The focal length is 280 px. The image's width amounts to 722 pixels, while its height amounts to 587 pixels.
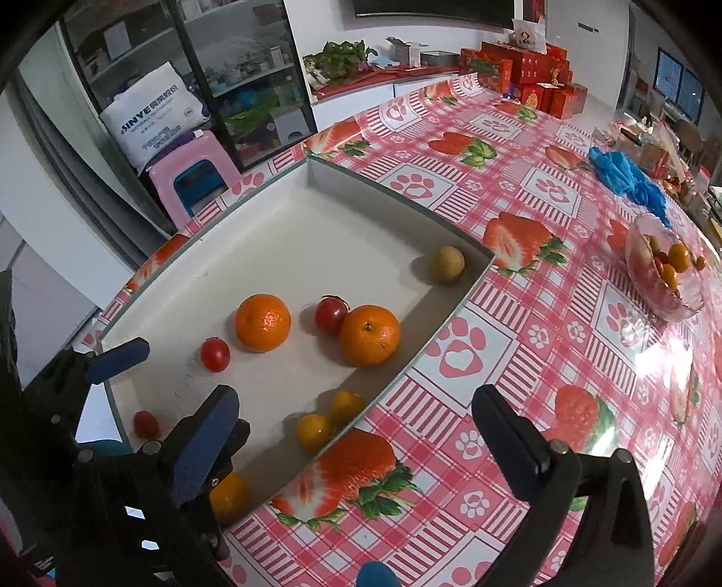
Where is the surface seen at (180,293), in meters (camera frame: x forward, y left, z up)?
(0.231, 0.167, 0.015)

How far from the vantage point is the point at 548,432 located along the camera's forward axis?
0.454ft

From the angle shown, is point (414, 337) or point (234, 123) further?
point (234, 123)

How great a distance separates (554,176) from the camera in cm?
25.7

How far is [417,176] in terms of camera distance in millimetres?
272

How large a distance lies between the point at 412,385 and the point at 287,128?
1.482 m

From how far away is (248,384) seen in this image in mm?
181

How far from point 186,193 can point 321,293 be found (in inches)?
41.39

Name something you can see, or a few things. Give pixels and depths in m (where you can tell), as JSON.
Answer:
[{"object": "greenish fruit", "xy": [447, 264], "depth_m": 0.186}, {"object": "strawberry tablecloth", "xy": [519, 343], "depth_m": 0.172}, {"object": "blue bag", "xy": [627, 176]}, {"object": "glass bowl", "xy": [664, 276]}]

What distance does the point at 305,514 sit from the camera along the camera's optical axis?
0.453 ft

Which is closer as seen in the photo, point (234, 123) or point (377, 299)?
point (377, 299)

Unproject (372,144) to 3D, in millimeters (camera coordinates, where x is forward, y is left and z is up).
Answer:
(308, -23, 209)

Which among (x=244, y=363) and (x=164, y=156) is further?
(x=164, y=156)

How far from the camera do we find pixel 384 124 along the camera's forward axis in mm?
319

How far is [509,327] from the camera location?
0.180 m

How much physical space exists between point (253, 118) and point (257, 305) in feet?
4.501

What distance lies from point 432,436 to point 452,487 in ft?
0.121

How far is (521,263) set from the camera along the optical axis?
20.3 centimetres
